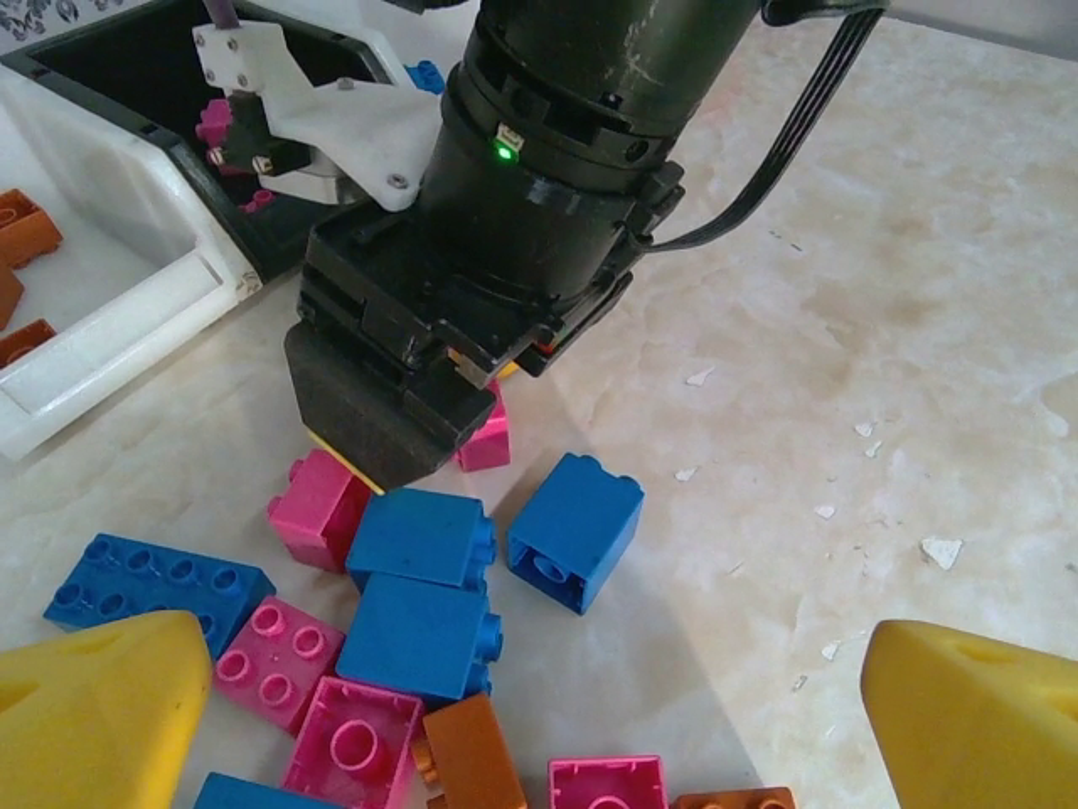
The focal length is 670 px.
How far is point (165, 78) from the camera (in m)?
0.387
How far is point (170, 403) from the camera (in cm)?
29.3
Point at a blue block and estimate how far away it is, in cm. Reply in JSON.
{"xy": [575, 530], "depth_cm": 21.8}
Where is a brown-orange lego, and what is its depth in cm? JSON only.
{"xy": [462, 757], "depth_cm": 17.6}
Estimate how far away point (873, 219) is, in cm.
36.8
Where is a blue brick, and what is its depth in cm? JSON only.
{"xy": [425, 639], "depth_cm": 19.6}
